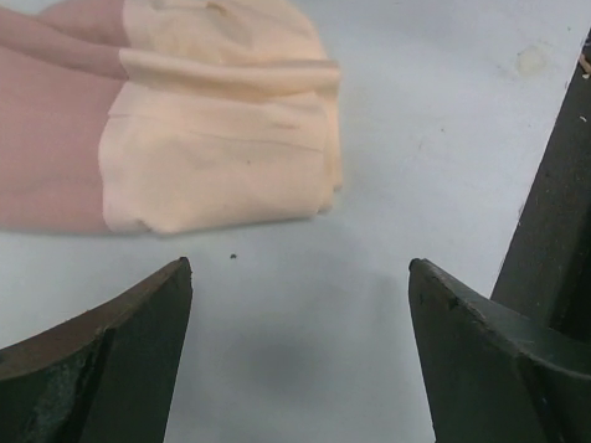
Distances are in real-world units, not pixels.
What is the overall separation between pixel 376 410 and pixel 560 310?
0.260ft

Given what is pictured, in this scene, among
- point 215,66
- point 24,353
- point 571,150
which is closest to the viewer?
point 24,353

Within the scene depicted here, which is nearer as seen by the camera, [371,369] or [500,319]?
[500,319]

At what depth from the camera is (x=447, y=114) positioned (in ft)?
0.573

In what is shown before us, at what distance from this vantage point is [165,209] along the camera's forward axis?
166 mm

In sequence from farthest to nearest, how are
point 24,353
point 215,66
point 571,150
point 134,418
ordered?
point 571,150, point 215,66, point 134,418, point 24,353

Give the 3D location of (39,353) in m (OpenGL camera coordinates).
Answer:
(-0.043, -0.022, -0.081)

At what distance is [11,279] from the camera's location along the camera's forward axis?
0.184m

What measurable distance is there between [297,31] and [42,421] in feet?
0.499

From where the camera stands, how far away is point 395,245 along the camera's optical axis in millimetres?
173

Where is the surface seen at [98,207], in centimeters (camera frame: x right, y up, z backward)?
(-6.7, 0.5, -16.5)

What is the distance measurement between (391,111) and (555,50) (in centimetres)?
6.4

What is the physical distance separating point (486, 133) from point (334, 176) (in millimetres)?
57

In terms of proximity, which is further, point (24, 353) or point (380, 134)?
point (380, 134)

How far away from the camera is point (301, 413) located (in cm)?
17.1

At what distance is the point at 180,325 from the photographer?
5.55 inches

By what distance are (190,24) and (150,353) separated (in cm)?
11.4

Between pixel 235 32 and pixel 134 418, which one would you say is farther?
pixel 235 32

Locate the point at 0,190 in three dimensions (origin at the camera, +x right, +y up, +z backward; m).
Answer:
(-0.105, 0.011, -0.173)

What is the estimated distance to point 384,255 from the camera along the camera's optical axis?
17.3cm

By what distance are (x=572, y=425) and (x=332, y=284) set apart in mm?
115

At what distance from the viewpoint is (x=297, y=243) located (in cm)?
17.6

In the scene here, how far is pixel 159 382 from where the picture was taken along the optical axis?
0.398ft
